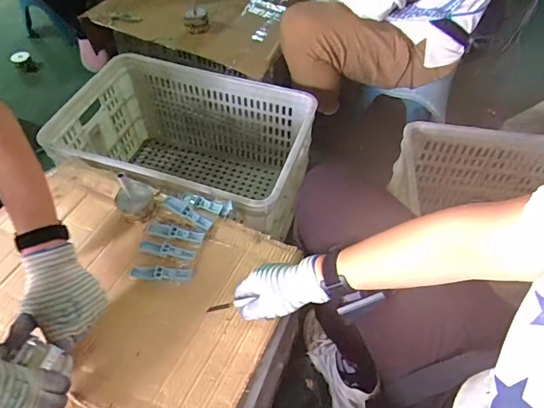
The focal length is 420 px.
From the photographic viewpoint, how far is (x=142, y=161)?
4.105 ft

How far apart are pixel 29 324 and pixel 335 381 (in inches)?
20.99

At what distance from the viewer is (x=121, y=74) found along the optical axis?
1.189 meters

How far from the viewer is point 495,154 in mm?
1047

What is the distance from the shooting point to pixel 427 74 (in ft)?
4.622

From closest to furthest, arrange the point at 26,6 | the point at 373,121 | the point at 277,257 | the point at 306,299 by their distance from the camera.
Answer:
the point at 306,299 < the point at 277,257 < the point at 373,121 < the point at 26,6

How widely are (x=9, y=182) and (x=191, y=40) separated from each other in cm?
89.4

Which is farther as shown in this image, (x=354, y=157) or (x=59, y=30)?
(x=59, y=30)

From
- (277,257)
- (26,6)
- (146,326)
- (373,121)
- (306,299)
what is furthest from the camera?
(26,6)

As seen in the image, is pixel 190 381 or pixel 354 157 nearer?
pixel 190 381

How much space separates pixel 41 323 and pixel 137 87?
2.678 feet

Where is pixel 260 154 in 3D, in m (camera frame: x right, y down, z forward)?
(-0.035, -0.144, 1.246)

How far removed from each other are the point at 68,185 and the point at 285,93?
22.07 inches

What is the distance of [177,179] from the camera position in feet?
2.664

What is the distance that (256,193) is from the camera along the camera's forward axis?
119.9cm

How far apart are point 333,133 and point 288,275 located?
926 millimetres

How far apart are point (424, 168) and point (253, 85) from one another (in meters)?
0.489

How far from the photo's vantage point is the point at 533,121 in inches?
62.66

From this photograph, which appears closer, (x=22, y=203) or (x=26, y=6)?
(x=22, y=203)

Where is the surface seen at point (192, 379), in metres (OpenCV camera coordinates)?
(-0.108, 0.240, 0.579)

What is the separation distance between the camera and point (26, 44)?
203.2cm

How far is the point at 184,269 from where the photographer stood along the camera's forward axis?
677 millimetres

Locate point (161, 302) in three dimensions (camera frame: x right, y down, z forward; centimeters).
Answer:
(-17.0, 15.1, 65.0)
